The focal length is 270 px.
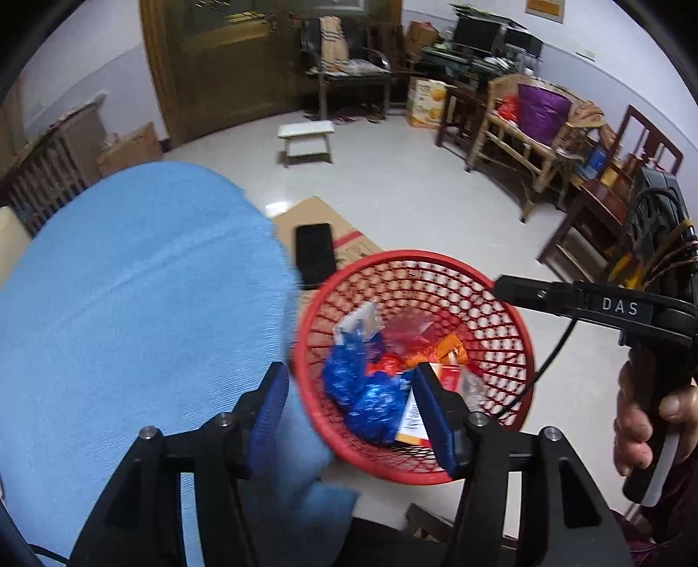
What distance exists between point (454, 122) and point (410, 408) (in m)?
2.129

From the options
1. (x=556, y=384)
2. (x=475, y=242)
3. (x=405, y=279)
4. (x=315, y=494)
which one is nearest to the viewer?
(x=315, y=494)

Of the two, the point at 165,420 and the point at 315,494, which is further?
the point at 315,494

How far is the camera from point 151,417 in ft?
0.483

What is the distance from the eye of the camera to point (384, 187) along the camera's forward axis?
1280 millimetres

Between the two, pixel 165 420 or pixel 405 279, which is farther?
pixel 405 279

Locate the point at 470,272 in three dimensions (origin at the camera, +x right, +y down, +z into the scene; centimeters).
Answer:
(13.9, -3.1, 28.0)

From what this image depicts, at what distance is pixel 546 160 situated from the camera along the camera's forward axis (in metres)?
0.908

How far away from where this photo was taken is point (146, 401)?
0.503 ft

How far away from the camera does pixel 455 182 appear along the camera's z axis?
1.352 m

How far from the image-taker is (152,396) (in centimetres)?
15.6

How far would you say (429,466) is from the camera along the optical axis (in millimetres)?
182

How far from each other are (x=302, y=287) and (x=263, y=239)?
0.541 ft

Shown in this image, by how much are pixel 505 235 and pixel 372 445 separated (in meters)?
1.262

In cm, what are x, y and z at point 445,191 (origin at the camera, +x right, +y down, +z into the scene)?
(52.0, -57.8, 129.0)

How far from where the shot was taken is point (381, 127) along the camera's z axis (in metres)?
1.752

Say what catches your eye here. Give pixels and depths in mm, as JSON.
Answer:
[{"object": "basket", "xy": [519, 331], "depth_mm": 242}, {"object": "blue cloth", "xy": [131, 305], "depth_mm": 199}]

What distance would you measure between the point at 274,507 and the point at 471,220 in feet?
4.361
